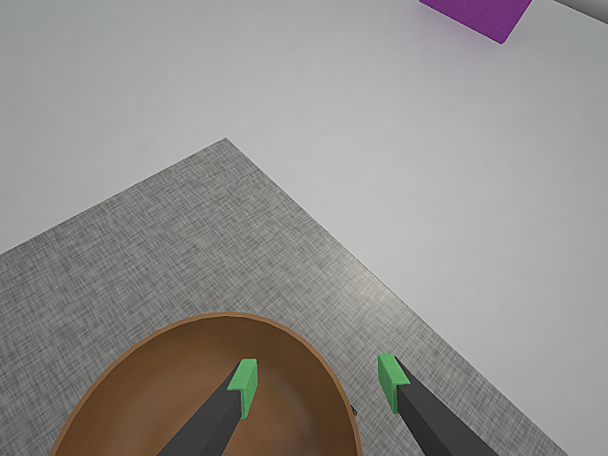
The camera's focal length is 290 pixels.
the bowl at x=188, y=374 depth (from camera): 20.6 cm.
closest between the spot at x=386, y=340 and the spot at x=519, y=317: The spot at x=386, y=340.
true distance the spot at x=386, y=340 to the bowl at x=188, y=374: 15.5 cm.
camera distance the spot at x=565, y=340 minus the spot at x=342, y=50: -92.3 cm.
